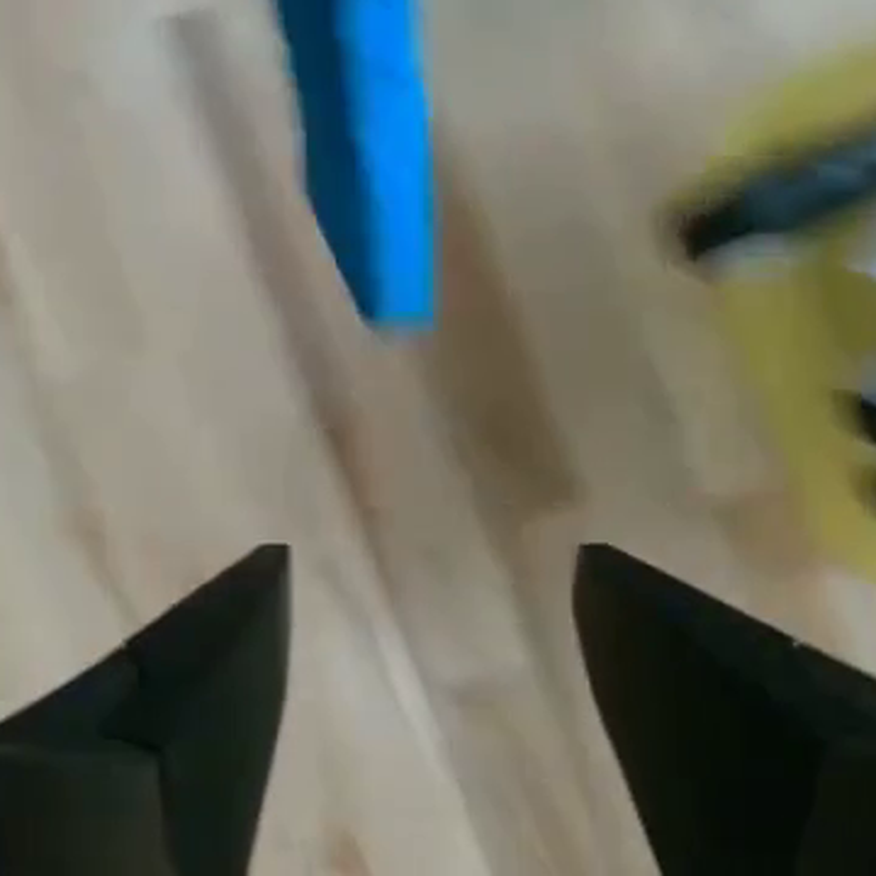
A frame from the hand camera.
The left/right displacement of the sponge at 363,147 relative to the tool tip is 1.2 cm left.
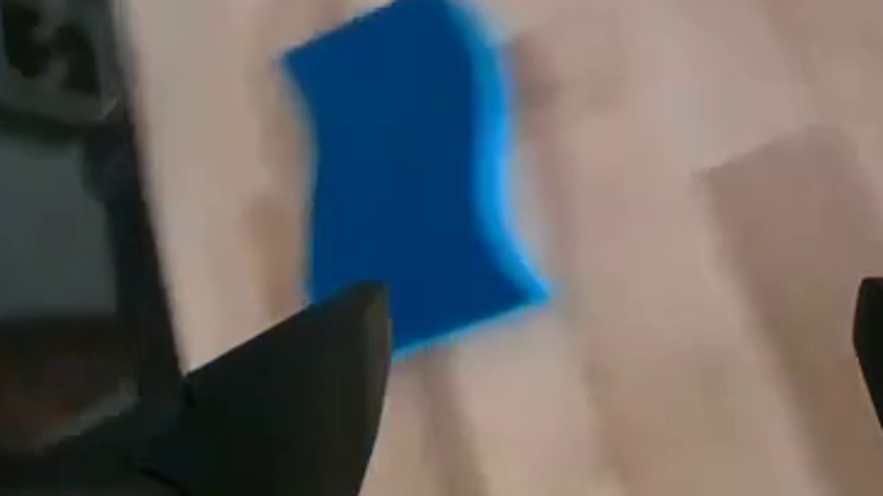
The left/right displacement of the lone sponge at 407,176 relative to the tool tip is 5.8 cm left.
